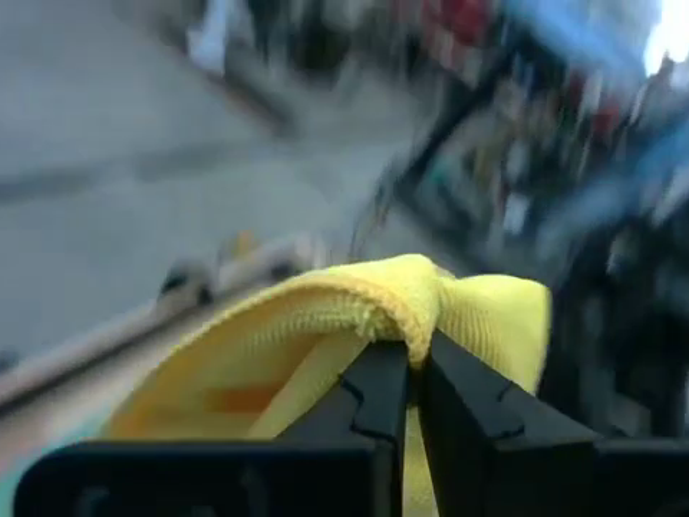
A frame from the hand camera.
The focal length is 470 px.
I want the one farther from the camera, the spot at pixel (283, 320) or the spot at pixel (180, 211). Answer in a sentence.
Given the spot at pixel (283, 320) and the spot at pixel (180, 211), the farther one from the lens is the spot at pixel (180, 211).
In this picture, how far from the camera is the spot at pixel (369, 339) in centimeters? Answer in a sentence.
The camera sees the spot at pixel (369, 339) at a depth of 9 cm.
How far is the spot at pixel (290, 66) from where the picture was taken in centimeters? Answer in a sentence.
The distance between the lens and the spot at pixel (290, 66) is 409 cm.
Camera distance of the spot at pixel (333, 280) in centimeters? Answer in a sentence.
Relative to the camera, the spot at pixel (333, 280) sits at a depth of 10 cm.
Report the depth value at the spot at pixel (210, 203). (Unit: centimeters) Answer in a sentence.
The depth of the spot at pixel (210, 203) is 224 cm.
Guess how far the spot at pixel (290, 226) is from the lens. (Unit: centimeters) Answer in a sentence.
The spot at pixel (290, 226) has a depth from the camera of 246 cm.
what's the real distance the spot at pixel (290, 226) to the spot at pixel (369, 339)
(Unit: centimeters) Answer in a sentence.
The spot at pixel (290, 226) and the spot at pixel (369, 339) sit about 239 cm from each other.
Q: distance between the spot at pixel (290, 66) and the spot at pixel (210, 203) in centimeters? Answer in a sentence.
The distance separating the spot at pixel (290, 66) and the spot at pixel (210, 203) is roughly 234 cm.
